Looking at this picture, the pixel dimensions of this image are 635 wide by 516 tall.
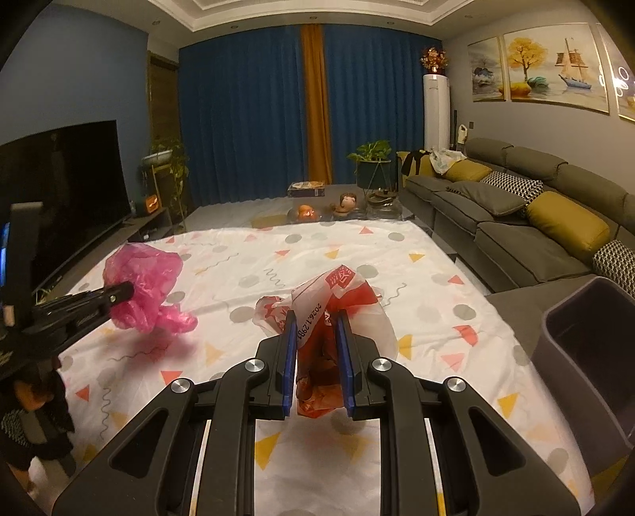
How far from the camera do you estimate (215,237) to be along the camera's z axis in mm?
491

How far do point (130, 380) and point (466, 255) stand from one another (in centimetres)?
173.5

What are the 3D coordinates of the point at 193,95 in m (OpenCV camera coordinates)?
(-1.604, -2.160, 2.403)

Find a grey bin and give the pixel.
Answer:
(587, 357)

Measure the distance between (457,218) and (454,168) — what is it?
3.010 ft

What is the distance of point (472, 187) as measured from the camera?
1.530 meters

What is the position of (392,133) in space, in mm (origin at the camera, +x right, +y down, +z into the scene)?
(1013, -1664, 2829)

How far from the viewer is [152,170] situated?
1729 millimetres

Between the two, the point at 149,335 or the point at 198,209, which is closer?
the point at 149,335

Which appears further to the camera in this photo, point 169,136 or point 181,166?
point 169,136

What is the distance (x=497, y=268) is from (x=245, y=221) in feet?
7.341

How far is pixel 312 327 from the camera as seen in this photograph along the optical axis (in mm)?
107

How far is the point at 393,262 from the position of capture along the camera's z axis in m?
0.374

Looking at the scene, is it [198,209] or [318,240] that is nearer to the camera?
[318,240]

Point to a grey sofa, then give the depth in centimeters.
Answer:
(516, 222), 122.1 centimeters

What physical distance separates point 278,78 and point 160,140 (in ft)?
5.351

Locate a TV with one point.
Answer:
[64,190]

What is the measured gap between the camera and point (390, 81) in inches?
97.61

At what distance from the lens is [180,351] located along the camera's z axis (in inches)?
8.96

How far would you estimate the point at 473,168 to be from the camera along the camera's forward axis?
1835 millimetres
